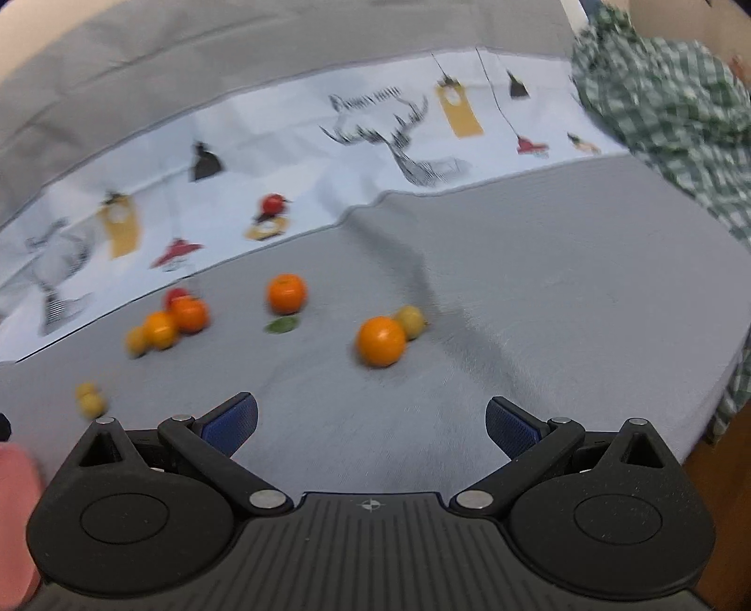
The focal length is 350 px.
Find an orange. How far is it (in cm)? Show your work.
Location: (381, 340)
Edge pixels: (356, 341), (406, 341)
Size in the image = 406 - 356 = 50 px
Actual size ≈ 3.8 cm
Depth = focal length × actual size / size in the image = 350 × 3.8 / 50 = 26.6 cm
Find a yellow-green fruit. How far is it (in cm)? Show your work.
Location: (410, 319)
Edge pixels: (401, 307), (420, 333)
Size in the image = √((420 - 401)² + (333 - 307)²) = 32 px
Actual size ≈ 2.6 cm
Depth = focal length × actual size / size in the image = 350 × 2.6 / 32 = 28.4 cm
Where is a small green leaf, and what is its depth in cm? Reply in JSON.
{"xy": [282, 325], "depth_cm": 31.9}
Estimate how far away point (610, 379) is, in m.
0.233
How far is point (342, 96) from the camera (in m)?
0.517
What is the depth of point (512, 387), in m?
0.244
